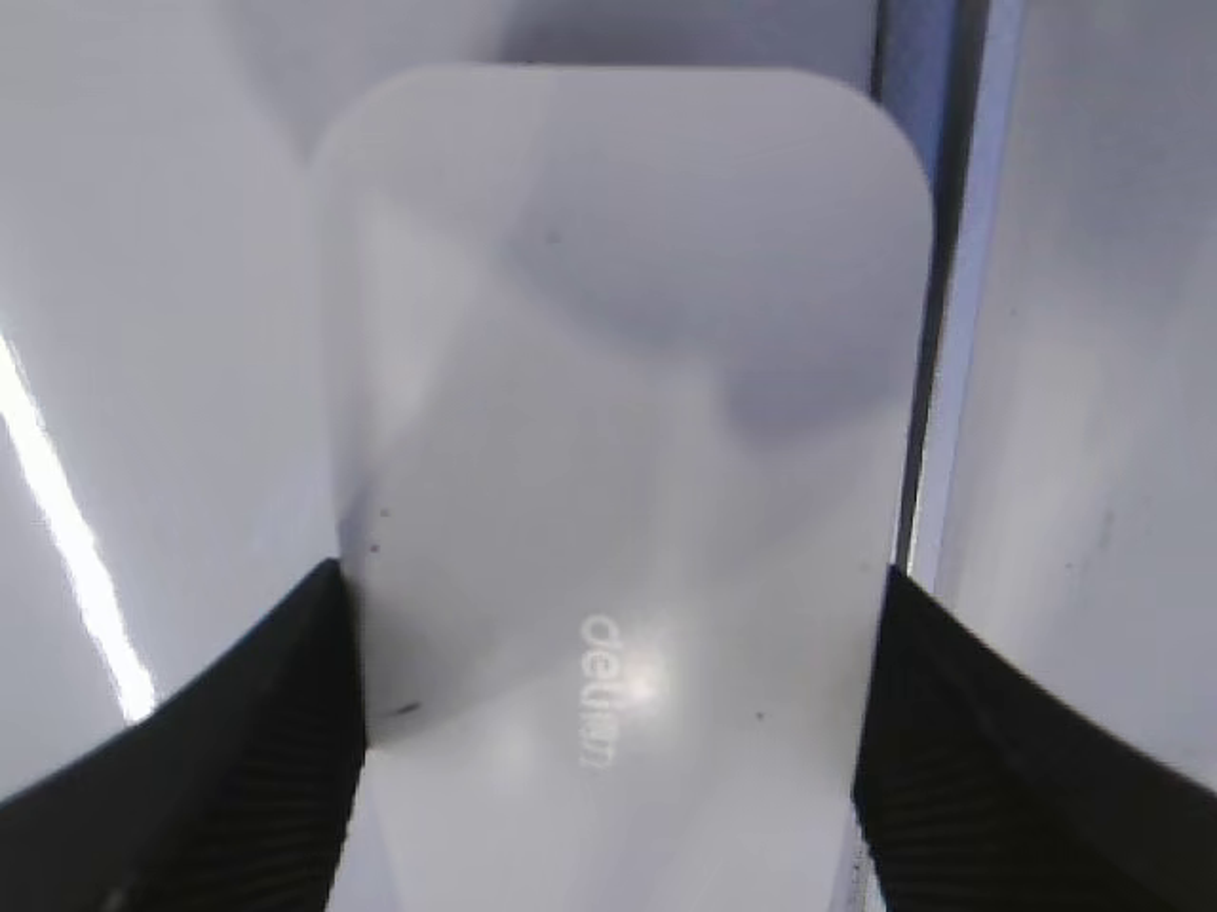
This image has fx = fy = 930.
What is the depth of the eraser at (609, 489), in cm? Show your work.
Actual size: about 6.0 cm
Edge pixels: (339, 489), (900, 489)
Size in the image = 900 - 339 = 561 px
Distance = focal length * actual size / size in the image = 930 * 6.0 / 561 = 9.9 cm
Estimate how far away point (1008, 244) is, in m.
0.14
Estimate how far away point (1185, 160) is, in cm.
13.9
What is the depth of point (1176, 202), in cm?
14.2
